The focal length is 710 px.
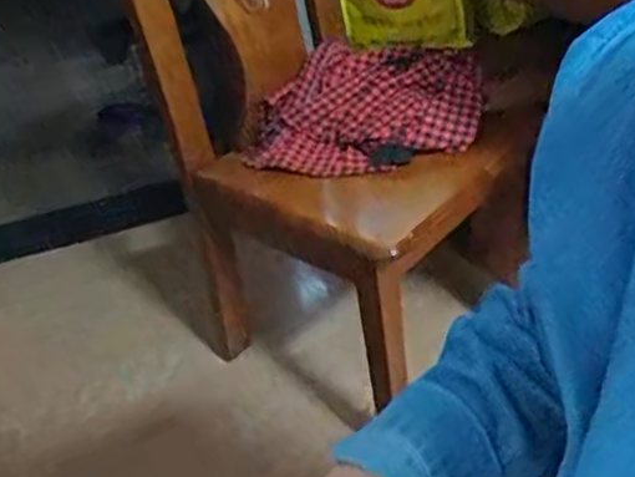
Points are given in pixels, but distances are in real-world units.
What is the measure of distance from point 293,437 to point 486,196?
1.835ft

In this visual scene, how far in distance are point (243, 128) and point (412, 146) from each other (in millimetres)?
278

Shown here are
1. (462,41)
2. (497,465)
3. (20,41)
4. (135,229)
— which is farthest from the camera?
(135,229)

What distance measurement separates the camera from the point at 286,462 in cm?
125.8

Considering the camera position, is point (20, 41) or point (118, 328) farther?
point (118, 328)

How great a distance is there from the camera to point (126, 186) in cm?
171.4

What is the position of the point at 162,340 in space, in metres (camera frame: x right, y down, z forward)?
(-0.296, 0.196, 1.422)

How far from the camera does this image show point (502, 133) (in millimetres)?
1062

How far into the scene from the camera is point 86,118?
1407mm

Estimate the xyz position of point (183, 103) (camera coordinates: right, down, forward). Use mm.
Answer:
(-235, -239, 1284)

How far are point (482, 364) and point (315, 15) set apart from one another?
1.088 metres

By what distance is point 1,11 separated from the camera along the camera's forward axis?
2.979 feet

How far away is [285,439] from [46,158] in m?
0.742

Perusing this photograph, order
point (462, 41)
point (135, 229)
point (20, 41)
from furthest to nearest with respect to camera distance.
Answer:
point (135, 229) → point (462, 41) → point (20, 41)

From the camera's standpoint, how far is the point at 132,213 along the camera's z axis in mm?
1792

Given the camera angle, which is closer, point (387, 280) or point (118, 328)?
point (387, 280)

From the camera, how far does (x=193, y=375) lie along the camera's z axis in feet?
4.489

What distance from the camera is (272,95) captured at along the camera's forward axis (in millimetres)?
1159

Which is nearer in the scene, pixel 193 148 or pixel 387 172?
pixel 387 172

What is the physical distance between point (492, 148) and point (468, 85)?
0.403 ft

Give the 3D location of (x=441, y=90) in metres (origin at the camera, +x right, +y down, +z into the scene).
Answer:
(0.196, -0.235, 1.107)

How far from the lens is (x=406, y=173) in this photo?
1.052 m

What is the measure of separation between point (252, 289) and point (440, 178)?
549 mm
